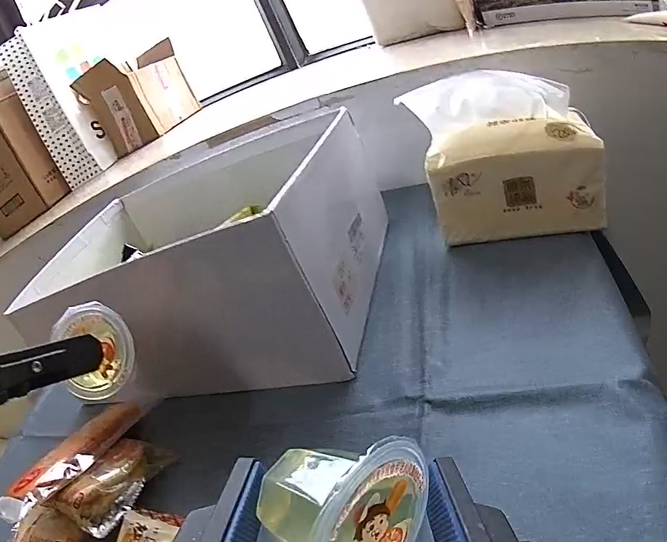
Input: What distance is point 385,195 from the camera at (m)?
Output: 0.481 meters
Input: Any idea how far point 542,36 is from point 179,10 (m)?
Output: 0.871 meters
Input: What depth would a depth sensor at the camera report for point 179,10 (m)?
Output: 0.924 meters
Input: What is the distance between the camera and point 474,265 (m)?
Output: 0.324 meters
